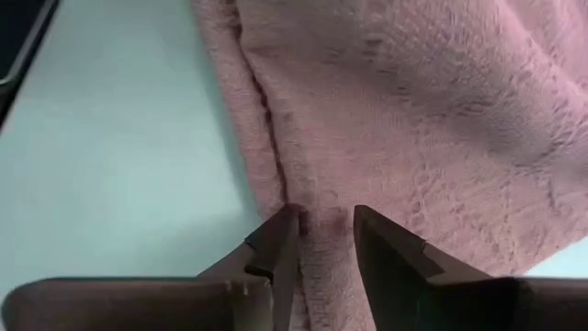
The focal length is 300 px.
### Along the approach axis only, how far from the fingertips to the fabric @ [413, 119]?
about 3.3 centimeters

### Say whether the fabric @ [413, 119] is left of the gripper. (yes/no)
no

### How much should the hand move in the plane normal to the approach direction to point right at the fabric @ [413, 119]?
right by 4.2 centimeters, up by 2.9 centimeters

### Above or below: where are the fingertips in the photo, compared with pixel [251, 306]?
above

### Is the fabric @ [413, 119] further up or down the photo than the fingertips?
up

